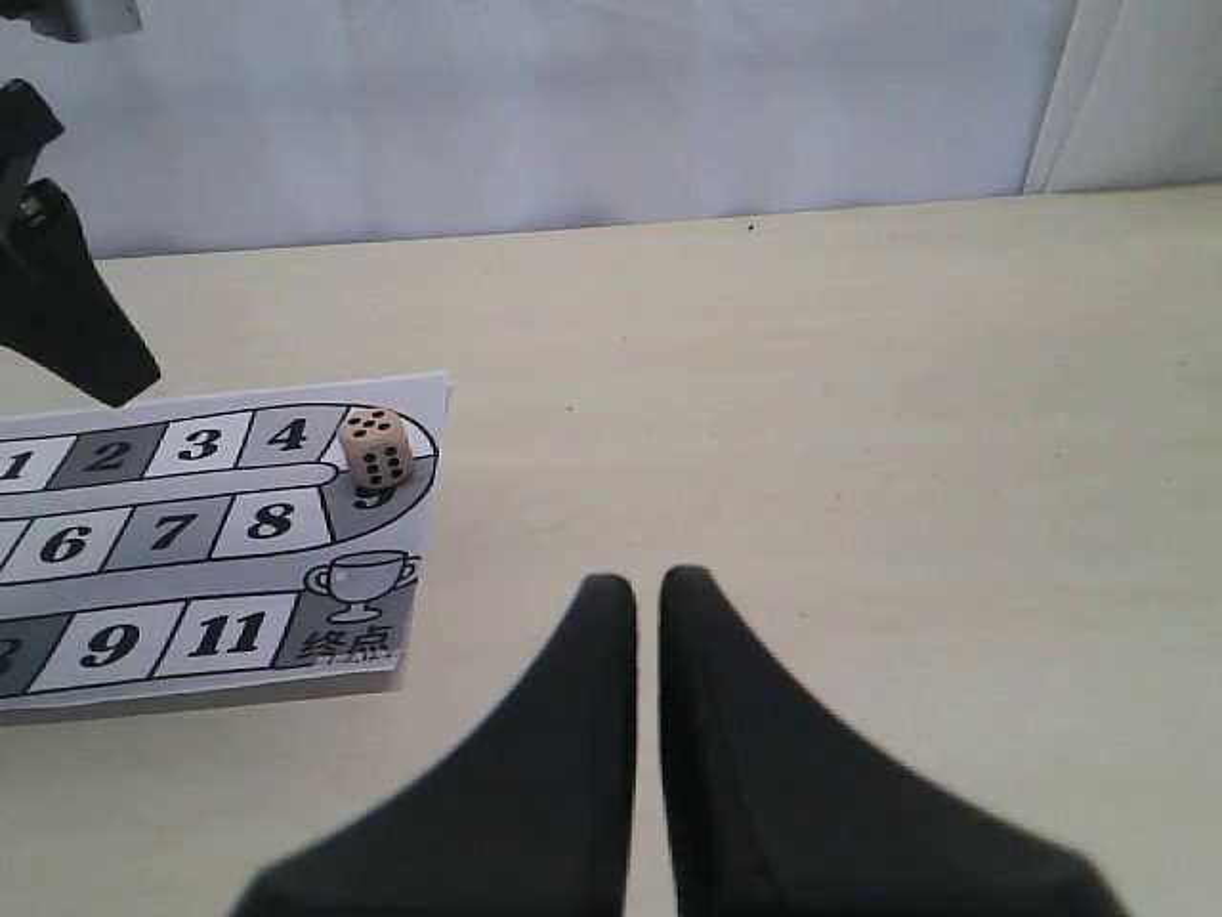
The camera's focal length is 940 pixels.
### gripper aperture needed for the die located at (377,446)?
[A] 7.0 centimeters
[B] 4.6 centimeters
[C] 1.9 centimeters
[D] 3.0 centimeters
[D]

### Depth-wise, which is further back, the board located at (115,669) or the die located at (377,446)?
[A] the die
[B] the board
[A]

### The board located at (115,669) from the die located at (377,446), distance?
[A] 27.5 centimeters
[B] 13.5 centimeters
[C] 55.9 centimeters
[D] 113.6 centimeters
[B]

